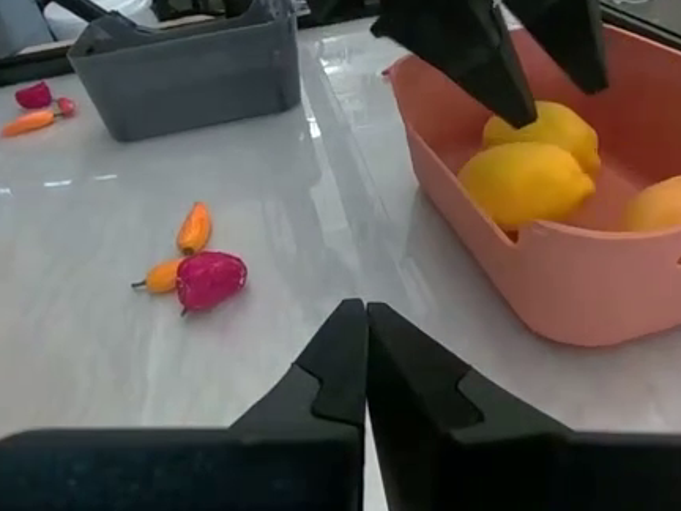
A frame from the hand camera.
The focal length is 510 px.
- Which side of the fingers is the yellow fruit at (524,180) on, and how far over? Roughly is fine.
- 4 in to the right.
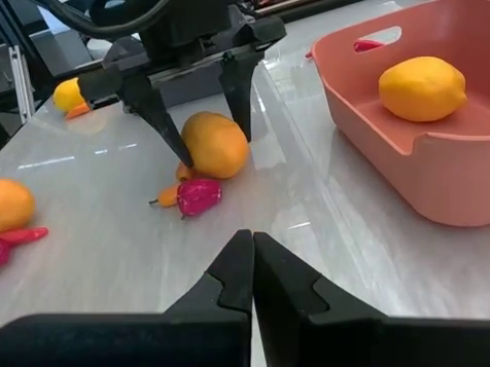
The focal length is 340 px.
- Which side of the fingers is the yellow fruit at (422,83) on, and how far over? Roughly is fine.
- 6 in to the right.
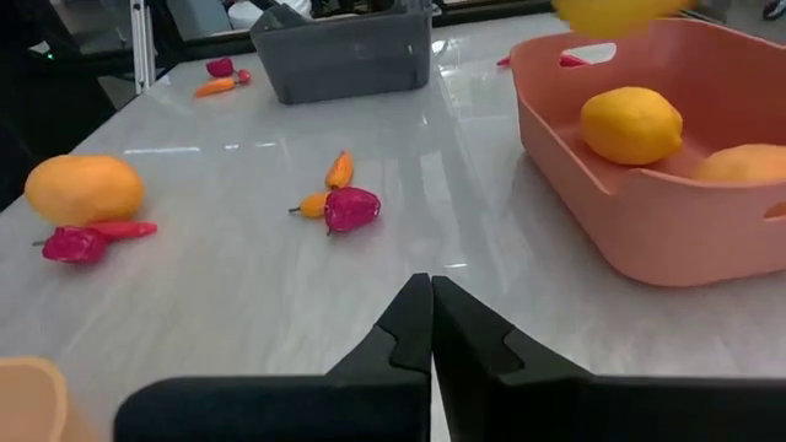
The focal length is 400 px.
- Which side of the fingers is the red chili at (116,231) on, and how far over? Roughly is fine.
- 8 in to the left.
